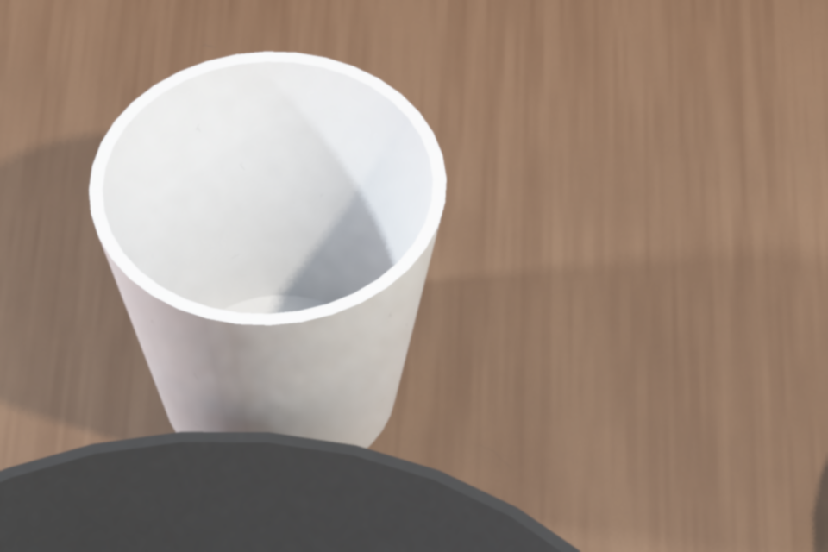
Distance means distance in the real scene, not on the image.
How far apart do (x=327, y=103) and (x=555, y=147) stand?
10.1cm

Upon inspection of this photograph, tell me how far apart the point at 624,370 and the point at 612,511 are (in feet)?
0.14

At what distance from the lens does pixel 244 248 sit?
35.94 inches

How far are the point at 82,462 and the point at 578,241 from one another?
164 mm

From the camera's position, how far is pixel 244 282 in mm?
920

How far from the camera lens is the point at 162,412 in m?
0.91

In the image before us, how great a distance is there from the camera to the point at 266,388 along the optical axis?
33.50 inches

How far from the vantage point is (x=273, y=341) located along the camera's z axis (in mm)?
831

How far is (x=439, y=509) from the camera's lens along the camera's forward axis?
840mm

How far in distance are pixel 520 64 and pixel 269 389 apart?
167mm

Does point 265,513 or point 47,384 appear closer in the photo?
point 265,513

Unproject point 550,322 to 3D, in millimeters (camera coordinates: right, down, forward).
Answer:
(35, 12, 925)

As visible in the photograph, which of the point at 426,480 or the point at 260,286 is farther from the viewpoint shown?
the point at 260,286

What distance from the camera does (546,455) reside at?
0.90m

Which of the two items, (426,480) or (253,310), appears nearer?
(426,480)

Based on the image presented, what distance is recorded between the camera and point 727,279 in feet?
3.06

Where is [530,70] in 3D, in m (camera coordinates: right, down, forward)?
(0.032, -0.056, 0.979)

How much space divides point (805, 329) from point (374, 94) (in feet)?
0.44

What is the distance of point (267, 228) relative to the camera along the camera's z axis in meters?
0.91

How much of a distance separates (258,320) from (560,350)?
12.0cm

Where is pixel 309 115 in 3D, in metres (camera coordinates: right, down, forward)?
(-0.026, -0.040, 0.884)
